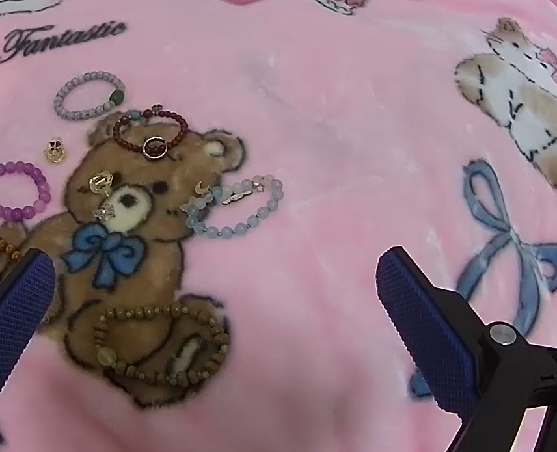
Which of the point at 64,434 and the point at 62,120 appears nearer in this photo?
the point at 64,434

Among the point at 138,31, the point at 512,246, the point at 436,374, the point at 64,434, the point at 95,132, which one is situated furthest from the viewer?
the point at 138,31

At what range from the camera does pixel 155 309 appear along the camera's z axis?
0.23 meters

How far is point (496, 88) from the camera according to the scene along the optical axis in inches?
13.97

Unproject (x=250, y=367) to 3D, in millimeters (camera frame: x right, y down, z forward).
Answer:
(-13, 81, 217)

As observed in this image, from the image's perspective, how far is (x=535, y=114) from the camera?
1.144ft

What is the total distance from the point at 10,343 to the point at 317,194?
23.0 cm

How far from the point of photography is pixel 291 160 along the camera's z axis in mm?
301

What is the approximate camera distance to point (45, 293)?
100 millimetres

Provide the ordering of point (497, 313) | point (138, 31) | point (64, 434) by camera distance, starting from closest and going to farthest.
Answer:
point (64, 434)
point (497, 313)
point (138, 31)

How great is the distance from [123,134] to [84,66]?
11.7 centimetres

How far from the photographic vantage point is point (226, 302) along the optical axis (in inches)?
9.35

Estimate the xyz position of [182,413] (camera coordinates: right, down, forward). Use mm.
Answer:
(-47, 106, 200)

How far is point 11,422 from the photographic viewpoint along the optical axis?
6.97 inches

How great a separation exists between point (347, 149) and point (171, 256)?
0.15 metres

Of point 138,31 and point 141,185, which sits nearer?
point 141,185

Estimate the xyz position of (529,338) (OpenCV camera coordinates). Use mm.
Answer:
(177, 87, 234)

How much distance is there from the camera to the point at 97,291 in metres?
0.23

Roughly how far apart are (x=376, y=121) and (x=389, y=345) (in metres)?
0.18

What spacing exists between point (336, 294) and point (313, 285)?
0.050ft

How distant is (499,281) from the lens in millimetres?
256

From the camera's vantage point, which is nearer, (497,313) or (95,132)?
(497,313)

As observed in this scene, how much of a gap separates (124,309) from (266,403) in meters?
0.10
